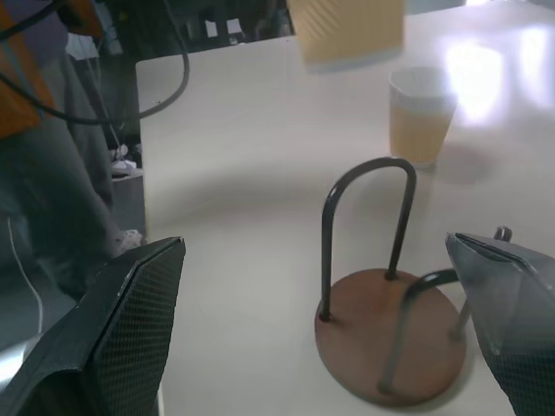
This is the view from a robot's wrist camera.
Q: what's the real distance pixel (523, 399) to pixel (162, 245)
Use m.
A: Just about 0.081 m.
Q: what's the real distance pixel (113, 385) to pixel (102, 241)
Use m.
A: Just about 0.905 m.
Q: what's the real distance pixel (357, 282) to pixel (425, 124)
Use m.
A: Just about 0.183 m.
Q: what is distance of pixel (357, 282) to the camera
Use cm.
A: Roughly 30.2 cm.
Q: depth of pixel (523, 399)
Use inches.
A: That's 2.8 in.
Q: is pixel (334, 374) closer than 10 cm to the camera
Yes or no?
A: no
